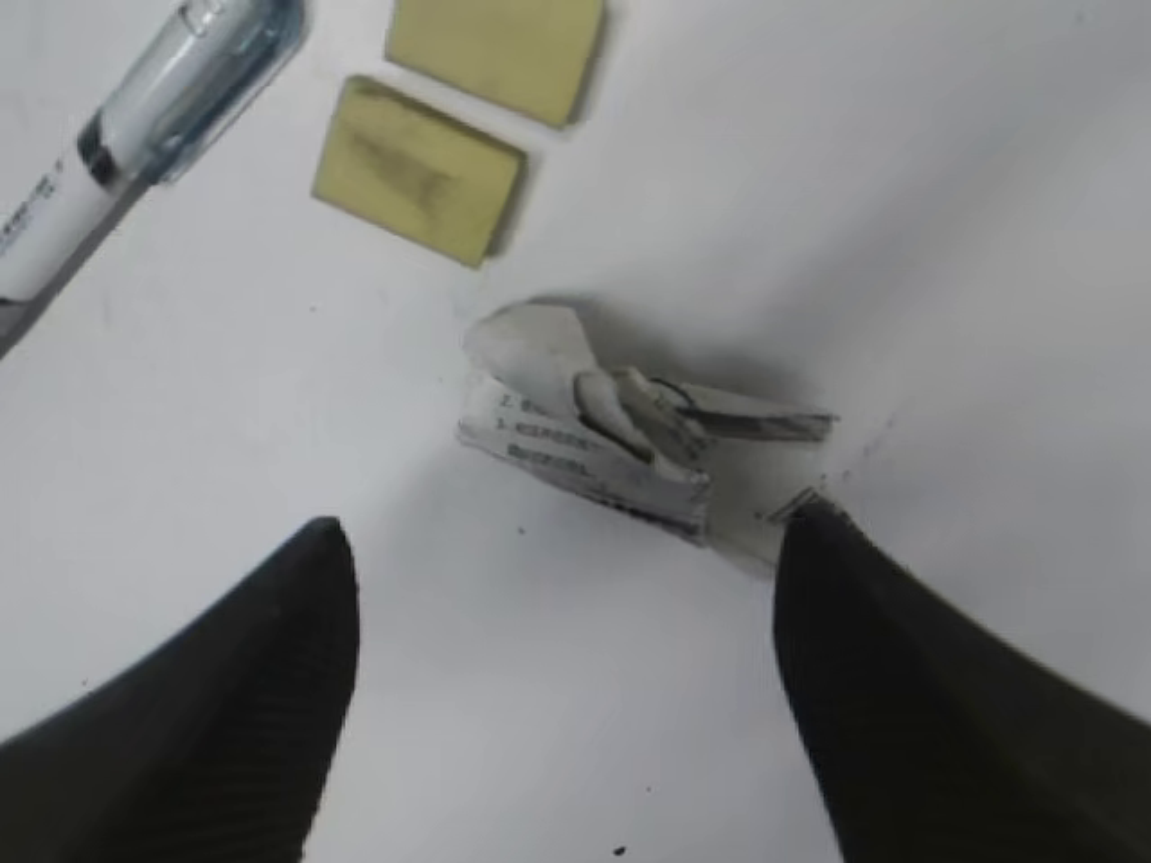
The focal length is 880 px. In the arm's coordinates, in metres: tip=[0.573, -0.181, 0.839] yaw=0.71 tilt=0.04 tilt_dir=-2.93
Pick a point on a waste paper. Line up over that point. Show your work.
Waste paper: at (619, 423)
Where the gripper would land: (575, 446)
Offset right in the picture ≈ 0.007 m
Offset up in the picture ≈ 0.013 m
Picture right, in the arm's axes = (cos(yaw), sin(yaw)) = (cos(0.71), sin(0.71)) = (0.758, 0.652)
Picture up, in the arm's axes = (-sin(yaw), cos(yaw)) = (-0.652, 0.758)
Move = offset right * picture right + offset up * picture up = 0.007 * (0.758, 0.652) + 0.013 * (-0.652, 0.758) = (-0.003, 0.014) m
Goal = tip + move = (0.573, -0.181) + (-0.003, 0.014) = (0.570, -0.167) m
Distance to move = sqrt((-0.003)^2 + 0.014^2) = 0.014 m
Lined up already (within 0.02 m)? 0.014 < 0.02, so yes
